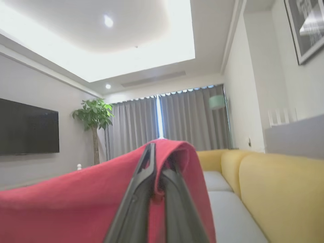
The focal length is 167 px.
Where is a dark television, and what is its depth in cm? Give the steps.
Pixel: (11, 124)
Opposite edges: (12, 100), (12, 154)
Size in the image = 154 - 100 = 54 px
Physical size ≈ 70.6 cm
Distance = focal length × physical size / size in the image = 167 × 70.6 / 54 = 218.3 cm
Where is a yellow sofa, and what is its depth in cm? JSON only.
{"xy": [294, 195], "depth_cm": 55.2}
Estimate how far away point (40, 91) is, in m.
2.64
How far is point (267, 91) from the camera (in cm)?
163.2
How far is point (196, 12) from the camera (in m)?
2.01
